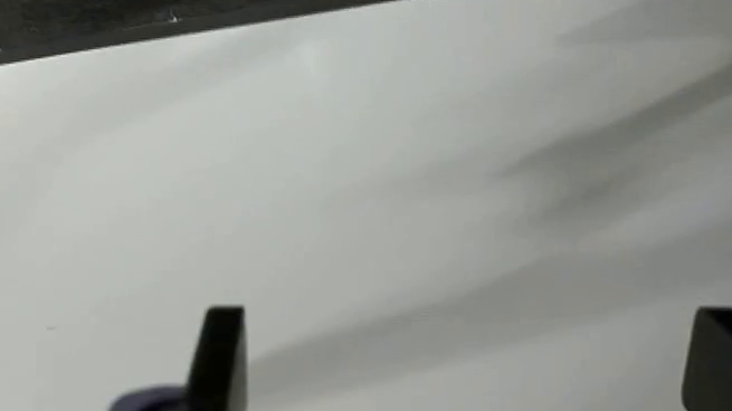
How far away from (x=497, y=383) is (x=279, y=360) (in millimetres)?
121

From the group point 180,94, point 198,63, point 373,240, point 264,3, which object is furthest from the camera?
point 264,3

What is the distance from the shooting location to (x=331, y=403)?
41.8 centimetres

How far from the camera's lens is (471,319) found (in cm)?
46.2

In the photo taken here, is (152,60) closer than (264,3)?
Yes

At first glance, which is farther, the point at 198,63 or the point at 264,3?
the point at 264,3

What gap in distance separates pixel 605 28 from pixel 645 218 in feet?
1.356

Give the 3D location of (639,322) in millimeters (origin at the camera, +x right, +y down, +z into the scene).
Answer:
(143, 62, 441)

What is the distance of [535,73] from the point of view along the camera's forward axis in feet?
2.623

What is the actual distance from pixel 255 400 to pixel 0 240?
340 millimetres

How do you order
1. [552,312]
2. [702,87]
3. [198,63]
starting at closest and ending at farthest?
1. [552,312]
2. [702,87]
3. [198,63]

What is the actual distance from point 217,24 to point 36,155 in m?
0.469

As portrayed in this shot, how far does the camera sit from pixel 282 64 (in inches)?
38.14

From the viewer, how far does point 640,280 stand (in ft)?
1.547

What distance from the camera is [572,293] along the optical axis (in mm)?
472

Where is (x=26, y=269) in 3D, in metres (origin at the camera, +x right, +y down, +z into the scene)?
(-0.256, 0.048, 0.600)

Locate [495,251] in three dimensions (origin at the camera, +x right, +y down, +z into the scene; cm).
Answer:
(8.1, 3.0, 52.2)

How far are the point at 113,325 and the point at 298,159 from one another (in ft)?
0.821

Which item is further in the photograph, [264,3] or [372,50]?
[264,3]

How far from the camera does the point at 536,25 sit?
3.074 ft

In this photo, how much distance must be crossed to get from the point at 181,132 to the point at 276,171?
0.171 metres

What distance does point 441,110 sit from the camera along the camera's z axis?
0.756 metres

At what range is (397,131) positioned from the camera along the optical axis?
728 millimetres
